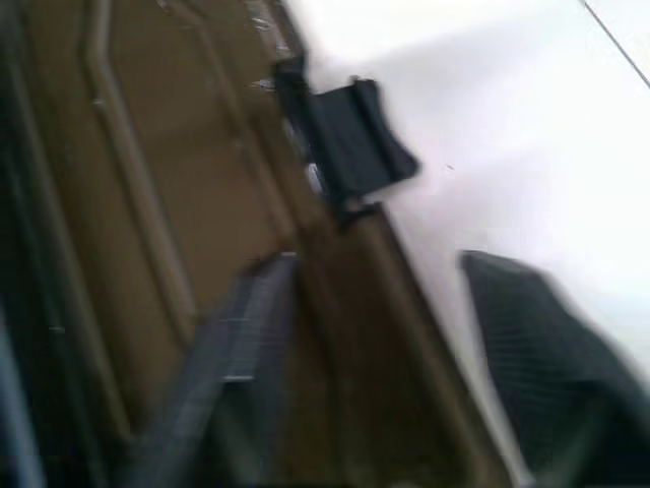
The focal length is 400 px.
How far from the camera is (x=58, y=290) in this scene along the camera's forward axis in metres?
0.10

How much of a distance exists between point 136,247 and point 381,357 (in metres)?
0.07

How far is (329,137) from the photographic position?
0.12m

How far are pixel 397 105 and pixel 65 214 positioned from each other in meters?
0.10

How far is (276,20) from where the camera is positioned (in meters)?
0.14

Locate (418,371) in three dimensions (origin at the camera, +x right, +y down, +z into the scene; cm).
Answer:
(2.6, 3.4, 10.6)

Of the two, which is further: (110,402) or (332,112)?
(332,112)

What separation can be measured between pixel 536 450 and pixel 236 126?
11.1 cm

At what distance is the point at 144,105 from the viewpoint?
12.2cm

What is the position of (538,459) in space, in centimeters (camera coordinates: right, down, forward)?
(3.8, 3.7, 6.8)

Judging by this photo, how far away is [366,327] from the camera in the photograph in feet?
0.36

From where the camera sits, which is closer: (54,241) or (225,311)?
(225,311)

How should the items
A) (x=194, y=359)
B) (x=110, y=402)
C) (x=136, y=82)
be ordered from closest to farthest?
(x=194, y=359)
(x=110, y=402)
(x=136, y=82)

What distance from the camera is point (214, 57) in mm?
129

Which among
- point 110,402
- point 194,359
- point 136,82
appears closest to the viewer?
point 194,359

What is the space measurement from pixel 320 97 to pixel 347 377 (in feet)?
0.28

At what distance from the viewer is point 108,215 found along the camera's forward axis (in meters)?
0.11

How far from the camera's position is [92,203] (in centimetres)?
11.1

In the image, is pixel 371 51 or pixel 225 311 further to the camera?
pixel 371 51

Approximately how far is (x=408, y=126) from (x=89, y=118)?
98 mm

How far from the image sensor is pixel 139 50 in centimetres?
12.7

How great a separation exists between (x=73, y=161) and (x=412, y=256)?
0.10 metres

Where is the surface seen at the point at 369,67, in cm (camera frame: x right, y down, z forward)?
(1.7, -5.9, 13.4)
